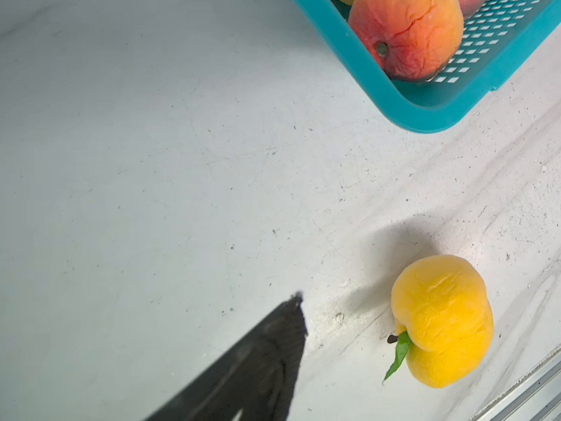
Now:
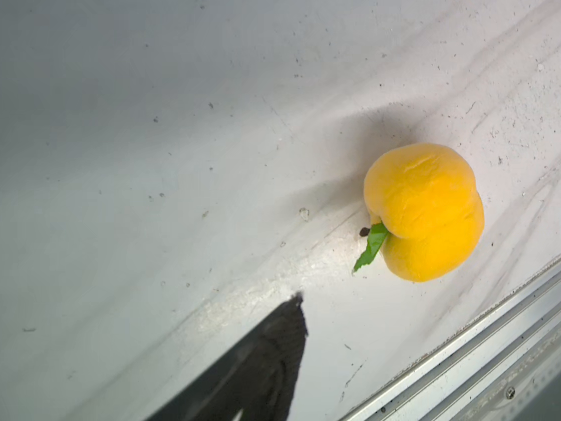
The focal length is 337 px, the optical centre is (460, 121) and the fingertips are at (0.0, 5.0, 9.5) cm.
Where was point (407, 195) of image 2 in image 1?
[430, 314]
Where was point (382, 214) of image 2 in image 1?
[407, 326]
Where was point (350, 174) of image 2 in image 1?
[379, 280]
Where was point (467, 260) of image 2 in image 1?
[479, 364]
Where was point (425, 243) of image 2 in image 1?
[444, 356]
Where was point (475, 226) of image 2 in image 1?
[486, 337]
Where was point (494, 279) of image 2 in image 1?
[501, 369]
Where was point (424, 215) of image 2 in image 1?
[444, 331]
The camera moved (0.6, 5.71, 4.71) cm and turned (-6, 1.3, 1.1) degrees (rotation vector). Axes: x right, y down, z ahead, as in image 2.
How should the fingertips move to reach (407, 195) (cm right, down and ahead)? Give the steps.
In image 1: (430, 314)
Lens distortion: small, but non-square pixels can throw off triangulation
Depth by eye ≈ 18.2 cm
Right of the camera ≈ -2.9 cm
Down from the camera ≈ 3.7 cm
From the fingertips = (right, down, depth) - fingertips = (-2.9, 3.7, 18.2) - (0.0, 5.0, 9.5) = (-2.9, -1.3, 8.7) cm
Between the fingers? no
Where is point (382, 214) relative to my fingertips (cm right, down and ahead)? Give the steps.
In image 1: (407, 326)
Lens distortion: small, but non-square pixels can throw off triangulation
Depth by eye ≈ 18.9 cm
Right of the camera ≈ -4.4 cm
Down from the camera ≈ 4.9 cm
From the fingertips = (right, down, depth) - fingertips = (-4.4, 4.9, 18.9) - (0.0, 5.0, 9.5) = (-4.4, -0.1, 9.4) cm
Between the fingers? no
